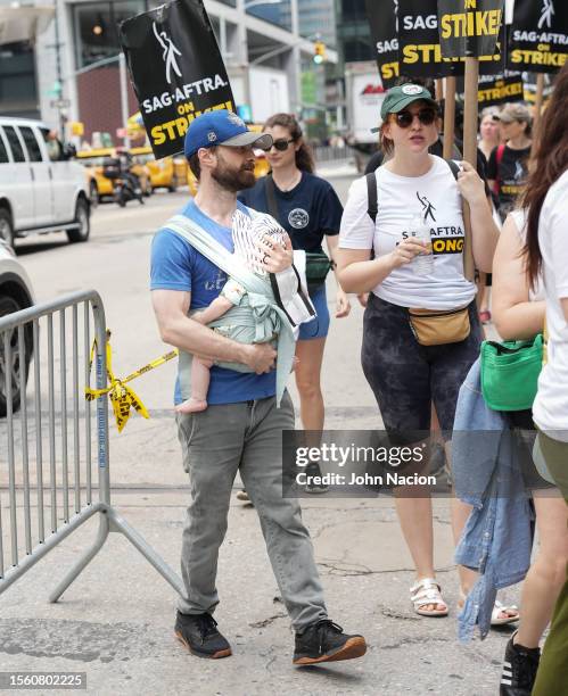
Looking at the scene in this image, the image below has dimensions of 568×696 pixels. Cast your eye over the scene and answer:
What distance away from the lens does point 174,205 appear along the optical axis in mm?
33875

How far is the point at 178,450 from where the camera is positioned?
273 inches

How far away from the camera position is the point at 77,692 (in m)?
3.83

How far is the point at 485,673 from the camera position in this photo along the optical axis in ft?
12.7

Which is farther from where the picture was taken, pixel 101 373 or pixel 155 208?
pixel 155 208

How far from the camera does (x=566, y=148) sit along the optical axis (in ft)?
9.27

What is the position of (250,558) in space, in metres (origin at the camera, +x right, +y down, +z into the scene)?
(-0.14, 0.89, 5.07)

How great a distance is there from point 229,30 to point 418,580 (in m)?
76.3

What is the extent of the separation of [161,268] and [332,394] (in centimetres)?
460

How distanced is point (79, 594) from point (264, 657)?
1.00 meters

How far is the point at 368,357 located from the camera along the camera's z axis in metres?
4.63

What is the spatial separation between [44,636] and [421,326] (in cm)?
177

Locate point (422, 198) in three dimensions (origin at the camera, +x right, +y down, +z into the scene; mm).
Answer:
(510, -550, 4398)

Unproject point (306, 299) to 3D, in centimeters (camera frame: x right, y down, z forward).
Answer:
(8, -16, 404)

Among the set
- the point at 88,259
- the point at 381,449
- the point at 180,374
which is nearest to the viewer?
the point at 180,374

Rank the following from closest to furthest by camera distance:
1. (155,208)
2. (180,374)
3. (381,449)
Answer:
(180,374), (381,449), (155,208)

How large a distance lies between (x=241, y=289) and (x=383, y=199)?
0.82 meters

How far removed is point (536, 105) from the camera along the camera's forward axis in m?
9.29

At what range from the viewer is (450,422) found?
452cm

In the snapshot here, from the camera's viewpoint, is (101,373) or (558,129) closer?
(558,129)

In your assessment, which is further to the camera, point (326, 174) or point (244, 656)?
point (326, 174)

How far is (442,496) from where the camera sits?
5.88m

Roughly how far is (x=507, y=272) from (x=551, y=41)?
23.0 ft
